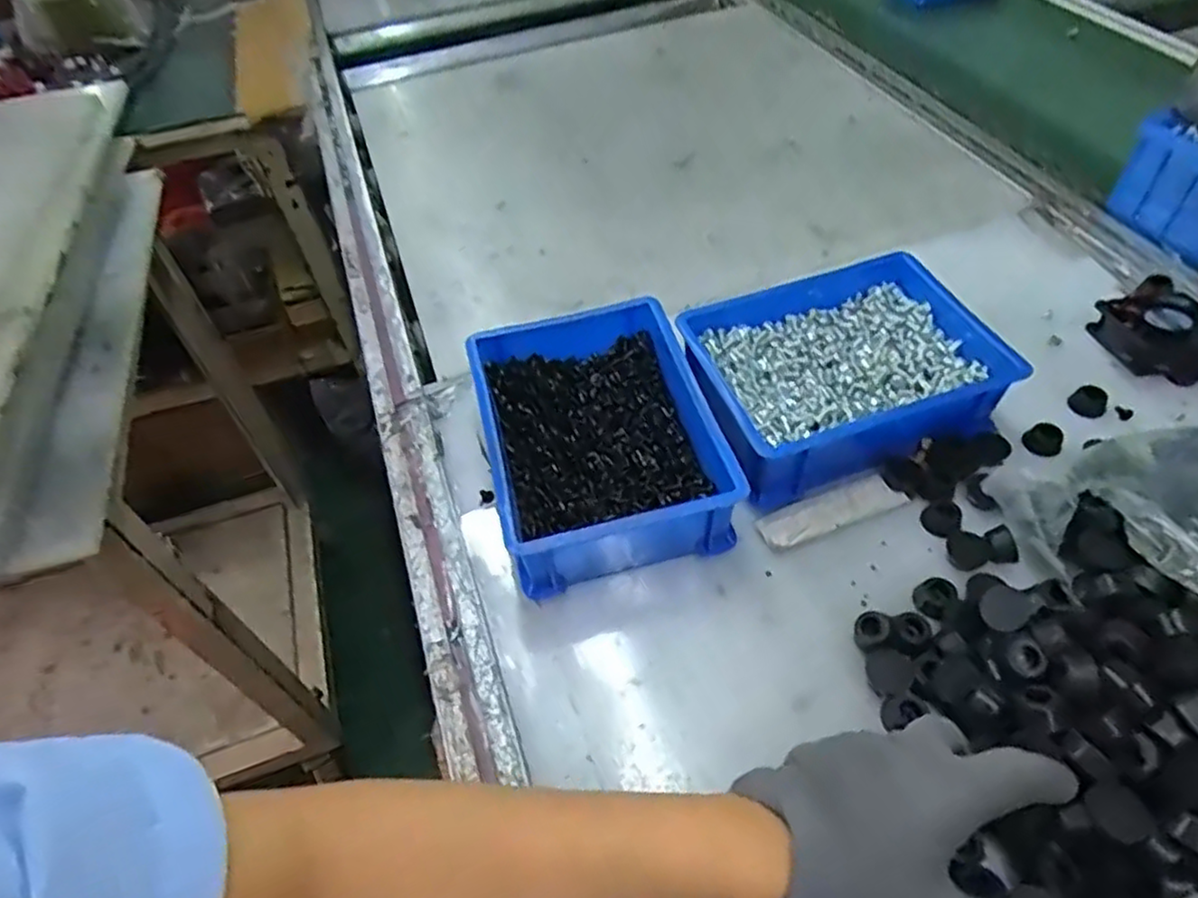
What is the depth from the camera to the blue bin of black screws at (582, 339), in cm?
48.5
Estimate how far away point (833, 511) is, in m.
0.467
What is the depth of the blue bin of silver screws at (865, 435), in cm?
50.7
